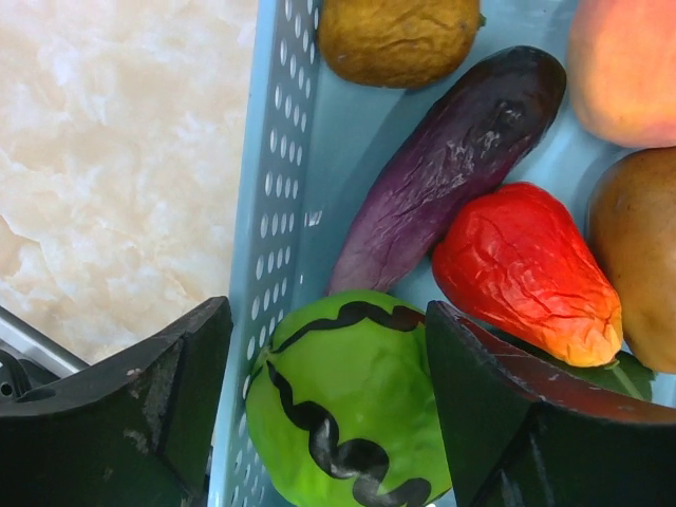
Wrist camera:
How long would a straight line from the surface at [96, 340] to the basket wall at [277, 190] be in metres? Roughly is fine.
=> About 0.15 m.
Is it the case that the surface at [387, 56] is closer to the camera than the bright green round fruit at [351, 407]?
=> No.
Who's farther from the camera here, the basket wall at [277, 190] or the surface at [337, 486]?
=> The basket wall at [277, 190].
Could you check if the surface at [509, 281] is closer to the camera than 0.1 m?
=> No.
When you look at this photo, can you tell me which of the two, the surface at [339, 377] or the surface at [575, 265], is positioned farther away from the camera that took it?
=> The surface at [575, 265].
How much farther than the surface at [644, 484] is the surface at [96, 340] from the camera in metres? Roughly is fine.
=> About 0.19 m.
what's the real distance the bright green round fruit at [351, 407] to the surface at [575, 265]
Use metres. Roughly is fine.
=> About 0.10 m.
